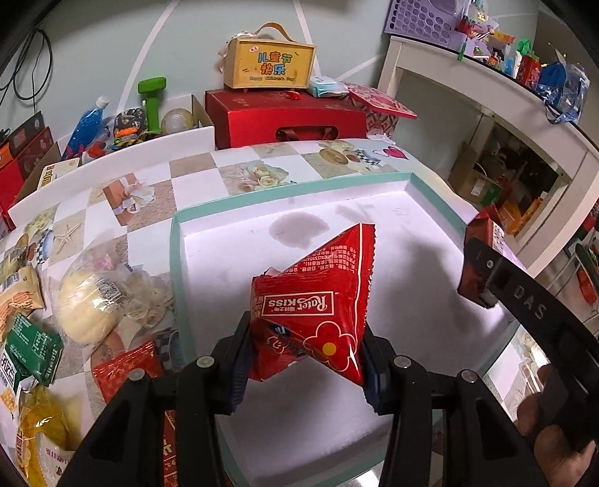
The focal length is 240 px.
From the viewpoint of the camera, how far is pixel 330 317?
0.082m

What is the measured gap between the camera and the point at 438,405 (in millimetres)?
57

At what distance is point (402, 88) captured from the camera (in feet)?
2.529

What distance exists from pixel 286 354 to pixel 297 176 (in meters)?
0.242

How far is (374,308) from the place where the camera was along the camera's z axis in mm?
178

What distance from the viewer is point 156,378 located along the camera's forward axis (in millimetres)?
65

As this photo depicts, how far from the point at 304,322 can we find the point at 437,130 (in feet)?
4.705

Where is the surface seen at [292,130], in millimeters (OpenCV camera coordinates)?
(-14, -222, 428)

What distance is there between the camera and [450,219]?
24.3cm

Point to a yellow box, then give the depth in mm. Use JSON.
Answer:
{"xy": [269, 66], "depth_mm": 441}

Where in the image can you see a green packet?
[29,354]

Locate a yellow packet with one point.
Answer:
[41,443]

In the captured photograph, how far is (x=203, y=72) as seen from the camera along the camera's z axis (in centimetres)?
44.7

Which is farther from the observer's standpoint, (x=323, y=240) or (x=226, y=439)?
(x=323, y=240)

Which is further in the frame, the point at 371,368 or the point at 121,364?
the point at 121,364

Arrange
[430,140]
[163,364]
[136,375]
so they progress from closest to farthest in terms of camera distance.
[136,375]
[163,364]
[430,140]

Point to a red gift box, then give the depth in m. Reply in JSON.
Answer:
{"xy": [287, 116], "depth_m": 0.409}

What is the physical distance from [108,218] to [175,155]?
142mm

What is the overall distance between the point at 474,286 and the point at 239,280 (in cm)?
18.2

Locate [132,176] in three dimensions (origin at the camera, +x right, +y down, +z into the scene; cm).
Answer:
(-22.1, -9.2, 24.7)

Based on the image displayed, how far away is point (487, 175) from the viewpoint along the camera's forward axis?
1250mm

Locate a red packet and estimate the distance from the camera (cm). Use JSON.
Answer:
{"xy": [115, 373], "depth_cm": 10.8}
